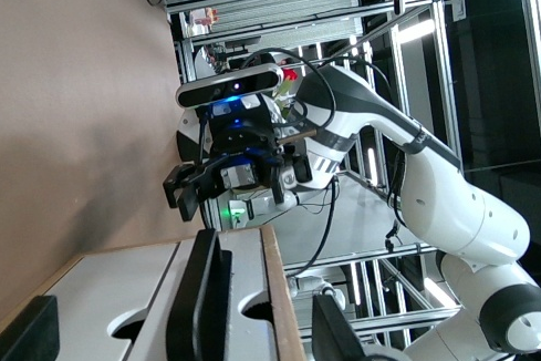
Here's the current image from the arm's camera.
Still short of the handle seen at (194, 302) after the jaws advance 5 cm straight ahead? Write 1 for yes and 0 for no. 0
